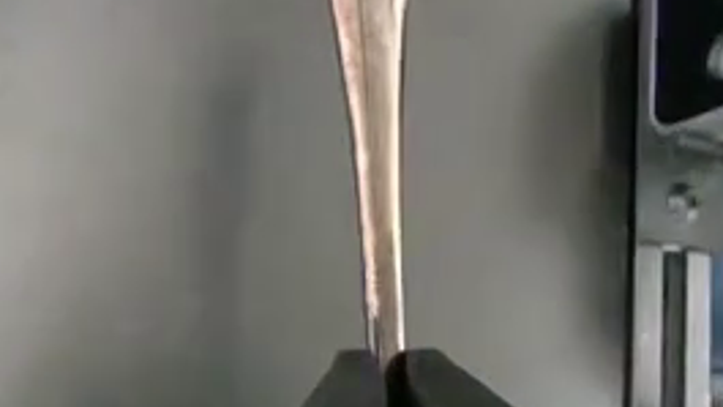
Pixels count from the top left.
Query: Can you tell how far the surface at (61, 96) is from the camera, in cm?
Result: 16.6 cm, roughly.
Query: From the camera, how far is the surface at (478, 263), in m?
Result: 0.186 m from the camera.
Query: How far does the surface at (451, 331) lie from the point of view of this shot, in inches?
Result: Around 7.1 in.
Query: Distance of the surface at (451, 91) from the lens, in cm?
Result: The surface at (451, 91) sits about 19.2 cm away.
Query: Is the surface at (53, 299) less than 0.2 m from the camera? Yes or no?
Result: yes
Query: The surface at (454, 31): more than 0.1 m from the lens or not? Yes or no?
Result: yes
